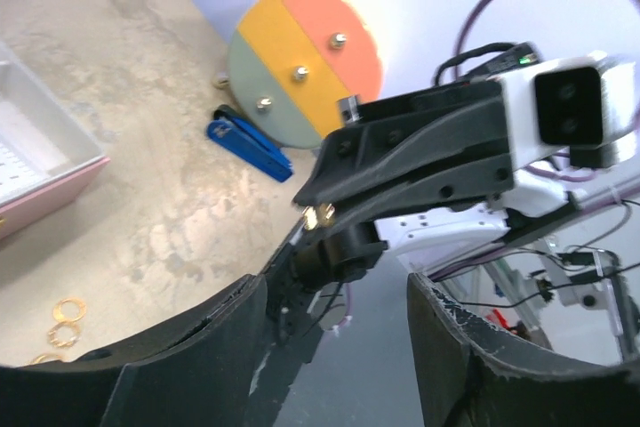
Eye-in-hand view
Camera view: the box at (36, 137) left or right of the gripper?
left
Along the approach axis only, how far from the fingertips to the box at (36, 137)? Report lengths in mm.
197
